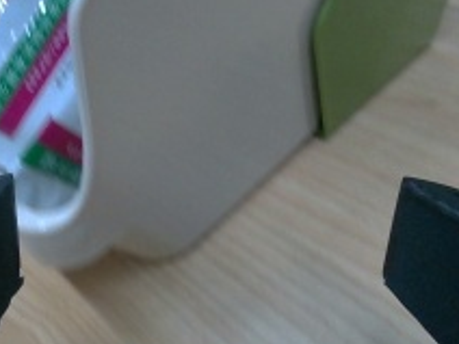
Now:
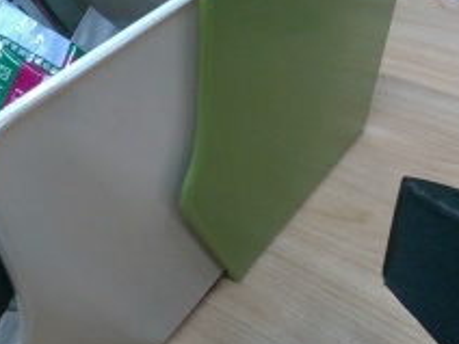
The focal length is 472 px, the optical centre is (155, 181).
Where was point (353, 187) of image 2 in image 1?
[422, 84]
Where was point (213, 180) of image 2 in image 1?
[335, 23]
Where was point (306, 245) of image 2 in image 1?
[382, 121]
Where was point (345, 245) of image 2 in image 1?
[415, 122]
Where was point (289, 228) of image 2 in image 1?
[367, 109]
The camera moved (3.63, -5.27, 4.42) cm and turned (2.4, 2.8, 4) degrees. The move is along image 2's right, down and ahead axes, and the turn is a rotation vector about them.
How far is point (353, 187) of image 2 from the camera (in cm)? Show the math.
Same point in image 1: (422, 84)
Lens distortion: small
Corrected for the turn = (422, 84) rotated by (-2.4, -2.8, -4) degrees = (384, 90)
Parallax in y = 90 - 187 = -97 px
Pixels from centre = 90 - 181 = -91 px
Depth = (focal length × move down - pixels from centre × move ahead) / parallax = (472 × (-5.27) - (-91) × 4.42) / (-97) = (-2487.44 - (-402.22)) / (-97) = -2085.22 / (-97) = 21.5 cm
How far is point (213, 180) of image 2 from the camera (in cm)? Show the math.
Same point in image 1: (335, 23)
Lens distortion: small
Corrected for the turn = (335, 23) rotated by (-2.4, -2.8, -4) degrees = (297, 36)
Parallax in y = 36 - 180 = -144 px
Pixels from centre = 36 - 181 = -145 px
Depth = (focal length × move down - pixels from centre × move ahead) / parallax = (472 × (-5.27) - (-145) × 4.42) / (-144) = (-2487.44 - (-640.9)) / (-144) = -1846.54 / (-144) = 12.8 cm
